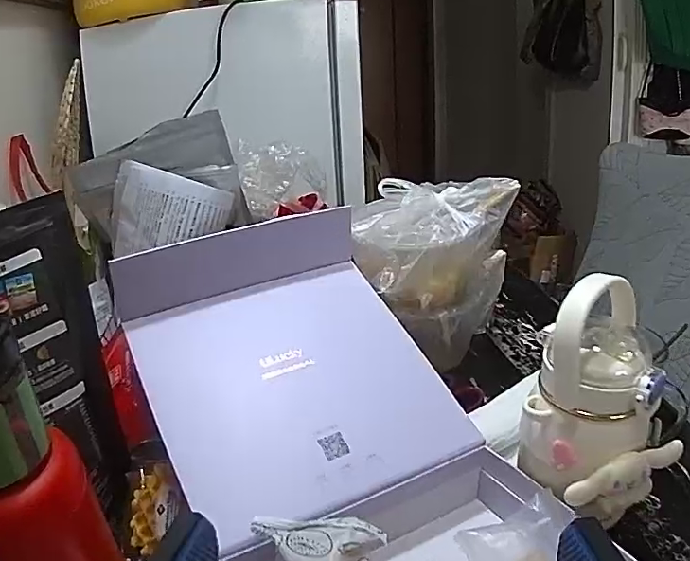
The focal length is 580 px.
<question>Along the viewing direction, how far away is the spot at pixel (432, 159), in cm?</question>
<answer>Seen from the camera, the spot at pixel (432, 159) lies at a depth of 409 cm.</answer>
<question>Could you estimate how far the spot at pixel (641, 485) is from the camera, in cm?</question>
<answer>From the lens, the spot at pixel (641, 485) is about 34 cm away.</answer>
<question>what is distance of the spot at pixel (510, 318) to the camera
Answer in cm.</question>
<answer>Along the camera's viewing axis, the spot at pixel (510, 318) is 75 cm out.</answer>
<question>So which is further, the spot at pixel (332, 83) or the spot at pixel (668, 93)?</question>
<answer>Of the spot at pixel (332, 83) and the spot at pixel (668, 93), the one with the larger depth is the spot at pixel (668, 93).</answer>
